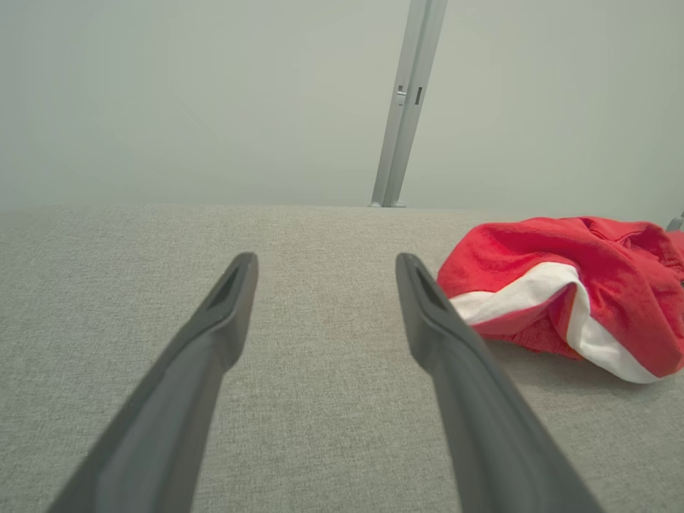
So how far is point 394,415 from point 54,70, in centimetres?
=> 75.1 centimetres
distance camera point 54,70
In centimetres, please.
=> 54.1 centimetres
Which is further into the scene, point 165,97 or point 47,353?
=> point 165,97
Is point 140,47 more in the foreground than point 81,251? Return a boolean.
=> false
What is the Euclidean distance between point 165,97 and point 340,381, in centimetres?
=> 62.3 centimetres
